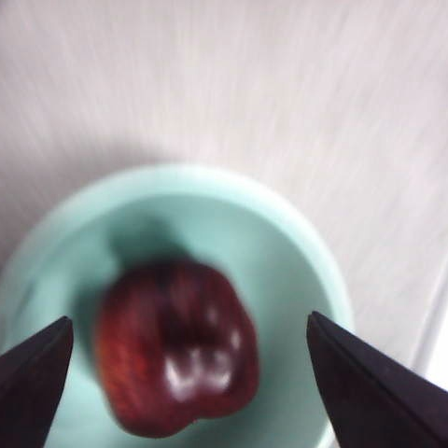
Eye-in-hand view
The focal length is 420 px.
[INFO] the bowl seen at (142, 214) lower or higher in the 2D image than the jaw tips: Higher.
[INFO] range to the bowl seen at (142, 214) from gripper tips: 7.5 centimeters.
